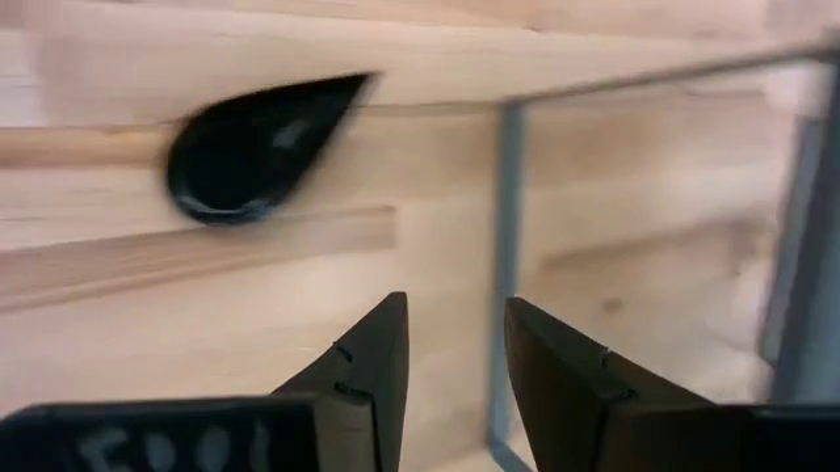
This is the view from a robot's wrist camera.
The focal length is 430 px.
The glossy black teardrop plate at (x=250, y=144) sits 123 millimeters from the gripper's fingertips.
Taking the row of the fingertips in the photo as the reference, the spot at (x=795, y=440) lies below it.
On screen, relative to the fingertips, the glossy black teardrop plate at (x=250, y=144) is higher.
